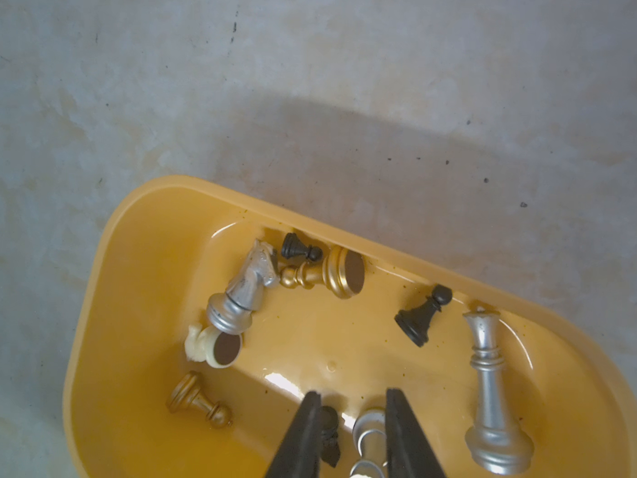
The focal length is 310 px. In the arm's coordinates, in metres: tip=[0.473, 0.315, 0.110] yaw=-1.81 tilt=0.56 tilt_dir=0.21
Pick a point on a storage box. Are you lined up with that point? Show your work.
Storage box: pixel (126, 254)
Spot straight below the gripper: (393, 319)
Error right in the picture ≈ -0.137 m
Error up in the picture ≈ 0.034 m
Picture right, in the arm's axes = (cos(yaw), sin(yaw)) = (cos(-1.81), sin(-1.81)) = (-0.237, -0.972)
Picture up, in the arm's axes = (-sin(yaw), cos(yaw)) = (0.972, -0.237)
Move = error right × picture right + error up × picture up = -0.137 × (-0.237, -0.972) + 0.034 × (0.972, -0.237) = (0.066, 0.125) m
Target = tip + move = (0.473, 0.315) + (0.066, 0.125) = (0.539, 0.440) m
Distance to move = √(0.066² + 0.125²) = 0.141 m
Lined up (within 0.02 m)? 0.141 ≥ 0.02, so no
